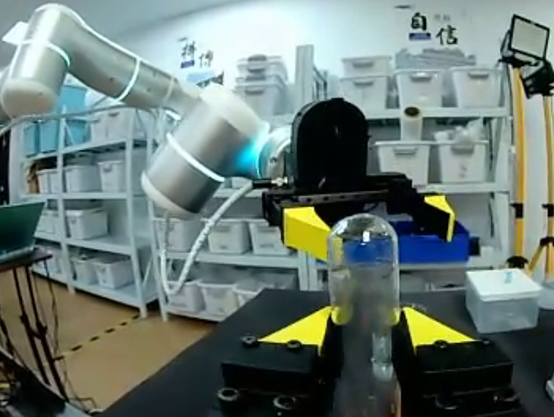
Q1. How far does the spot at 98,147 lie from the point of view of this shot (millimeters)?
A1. 2675 millimeters

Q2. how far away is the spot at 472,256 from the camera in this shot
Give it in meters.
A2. 1.620 meters

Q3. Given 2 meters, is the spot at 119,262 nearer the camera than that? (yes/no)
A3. No

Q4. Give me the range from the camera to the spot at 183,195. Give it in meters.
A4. 0.416 meters

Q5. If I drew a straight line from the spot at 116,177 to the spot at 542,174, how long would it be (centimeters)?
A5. 318.2 centimeters

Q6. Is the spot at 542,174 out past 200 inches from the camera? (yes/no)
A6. No

